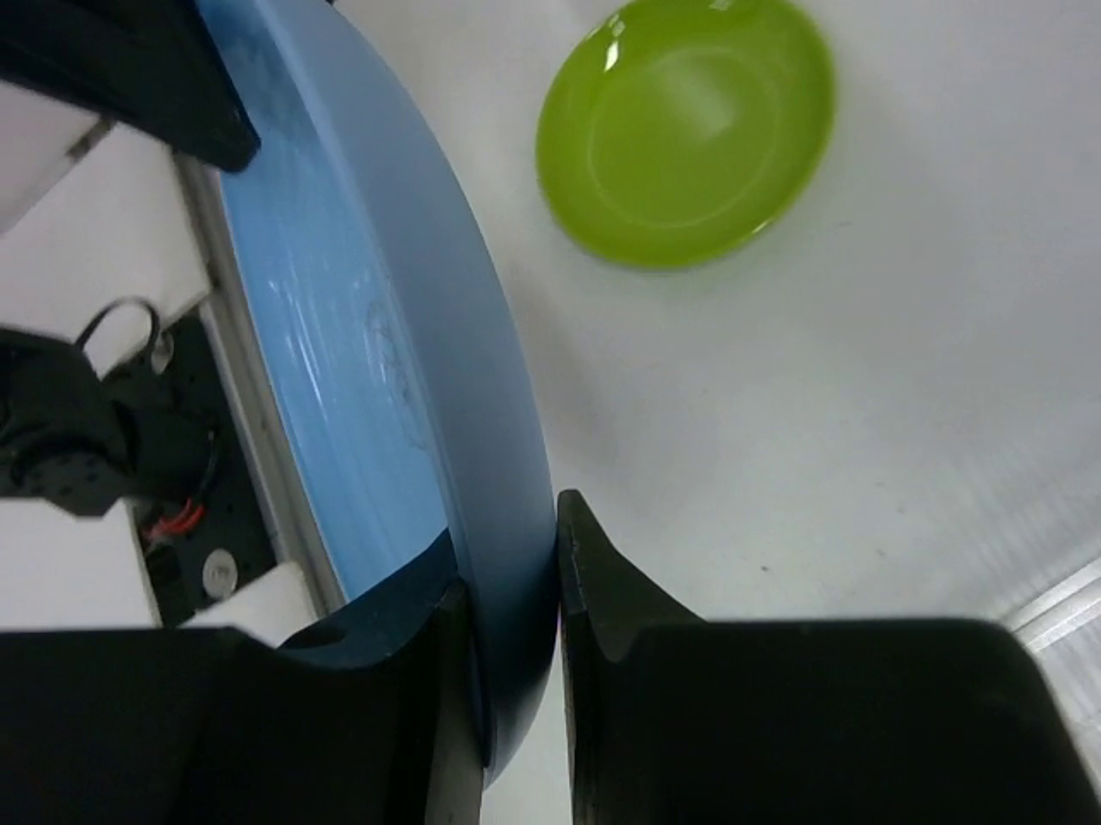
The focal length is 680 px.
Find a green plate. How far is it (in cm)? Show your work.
Location: (685, 121)
Edge pixels: (539, 134), (828, 134)
Size in the image = 828 - 539 = 289 px
Real size ~ 14.5 cm
Depth = focal length * real size / size in the image = 680 * 14.5 / 289 = 34.1 cm
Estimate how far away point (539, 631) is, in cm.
11.7
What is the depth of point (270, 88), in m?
0.180
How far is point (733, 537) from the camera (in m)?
0.313
